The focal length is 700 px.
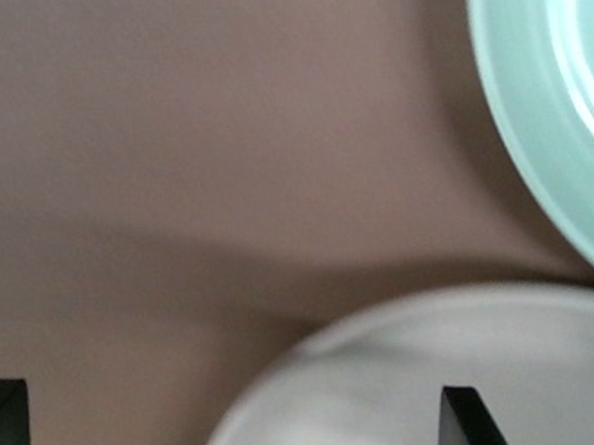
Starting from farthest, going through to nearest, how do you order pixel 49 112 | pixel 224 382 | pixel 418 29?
pixel 224 382 → pixel 49 112 → pixel 418 29

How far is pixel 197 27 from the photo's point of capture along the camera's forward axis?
199 mm

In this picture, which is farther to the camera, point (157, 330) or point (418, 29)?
point (157, 330)

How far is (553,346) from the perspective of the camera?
8.04 inches

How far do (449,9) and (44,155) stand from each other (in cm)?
13.1

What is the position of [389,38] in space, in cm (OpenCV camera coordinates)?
(2.6, -5.2, 19.4)

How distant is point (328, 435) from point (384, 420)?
0.059 ft

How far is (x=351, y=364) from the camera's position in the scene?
0.21 m

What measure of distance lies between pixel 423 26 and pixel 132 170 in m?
0.10

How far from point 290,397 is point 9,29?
0.14 meters

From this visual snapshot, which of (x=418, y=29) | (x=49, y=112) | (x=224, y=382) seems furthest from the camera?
(x=224, y=382)

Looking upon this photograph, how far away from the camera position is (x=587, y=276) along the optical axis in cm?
20.7

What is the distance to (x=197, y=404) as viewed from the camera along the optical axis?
9.33 inches

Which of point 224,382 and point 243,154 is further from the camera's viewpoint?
point 224,382

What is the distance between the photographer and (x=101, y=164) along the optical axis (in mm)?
215

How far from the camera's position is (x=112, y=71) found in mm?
206

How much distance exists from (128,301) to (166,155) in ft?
0.17

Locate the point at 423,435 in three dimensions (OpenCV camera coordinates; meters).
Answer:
(0.039, 0.065, 0.223)

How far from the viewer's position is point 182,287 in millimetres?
225

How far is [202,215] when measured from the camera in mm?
216

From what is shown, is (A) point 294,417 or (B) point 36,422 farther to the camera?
(B) point 36,422

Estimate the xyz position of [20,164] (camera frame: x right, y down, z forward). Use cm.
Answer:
(-8.8, -1.8, 21.9)

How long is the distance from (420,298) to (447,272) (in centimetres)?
2.1
